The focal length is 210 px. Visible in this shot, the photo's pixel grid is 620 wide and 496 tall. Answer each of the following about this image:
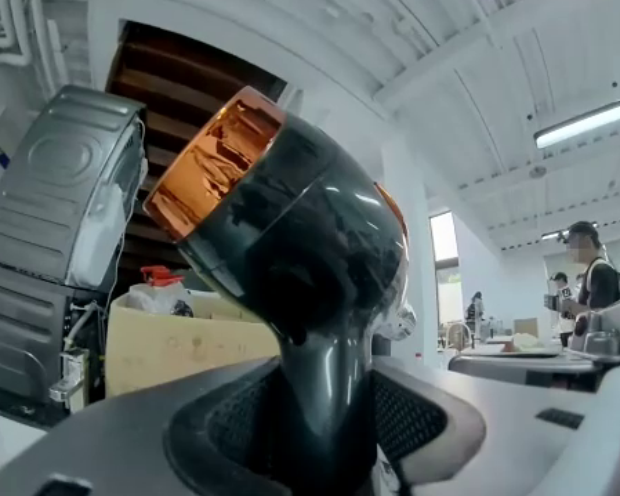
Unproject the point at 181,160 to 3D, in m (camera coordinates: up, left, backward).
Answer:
(0.031, 0.046, -0.067)

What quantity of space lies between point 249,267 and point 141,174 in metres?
1.523

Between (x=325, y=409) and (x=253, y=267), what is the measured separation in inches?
2.51

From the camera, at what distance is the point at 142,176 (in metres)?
1.128

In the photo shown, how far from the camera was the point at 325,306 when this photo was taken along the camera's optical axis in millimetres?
78

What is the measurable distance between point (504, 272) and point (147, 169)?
7.204 meters

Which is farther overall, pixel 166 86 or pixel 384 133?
pixel 384 133

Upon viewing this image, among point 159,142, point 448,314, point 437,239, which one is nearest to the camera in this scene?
point 159,142

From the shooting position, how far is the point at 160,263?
216.2 centimetres

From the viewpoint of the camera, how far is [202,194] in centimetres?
6.7

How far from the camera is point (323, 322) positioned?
79mm

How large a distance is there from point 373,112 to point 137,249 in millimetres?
2694

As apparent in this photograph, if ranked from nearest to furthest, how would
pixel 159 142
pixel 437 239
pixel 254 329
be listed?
pixel 254 329 < pixel 159 142 < pixel 437 239

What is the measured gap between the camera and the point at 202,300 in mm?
1004

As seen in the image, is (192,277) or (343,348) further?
(192,277)

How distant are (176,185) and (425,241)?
5.074ft

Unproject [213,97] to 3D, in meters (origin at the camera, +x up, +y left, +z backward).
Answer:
(1.202, 0.787, -1.405)

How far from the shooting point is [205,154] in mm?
66

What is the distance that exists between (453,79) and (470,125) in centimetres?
58.9

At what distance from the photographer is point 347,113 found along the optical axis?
4.959ft

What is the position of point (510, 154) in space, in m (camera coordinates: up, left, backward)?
(1.162, -2.362, -1.750)

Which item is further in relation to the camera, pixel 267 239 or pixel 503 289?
pixel 503 289

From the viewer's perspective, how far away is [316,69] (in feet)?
3.879
